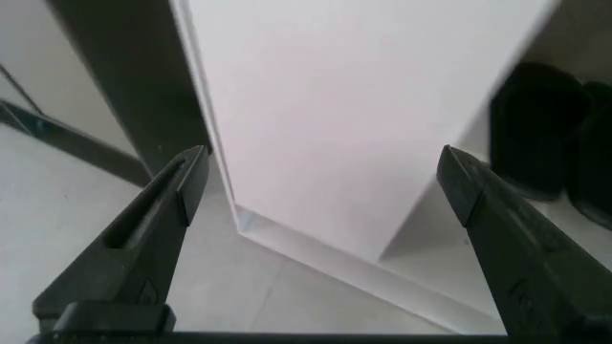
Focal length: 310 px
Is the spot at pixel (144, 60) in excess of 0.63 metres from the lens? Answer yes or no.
no
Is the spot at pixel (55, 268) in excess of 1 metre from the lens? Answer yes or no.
no
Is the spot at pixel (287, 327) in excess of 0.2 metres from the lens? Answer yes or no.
yes
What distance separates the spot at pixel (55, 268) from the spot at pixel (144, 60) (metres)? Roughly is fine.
approx. 0.39 metres
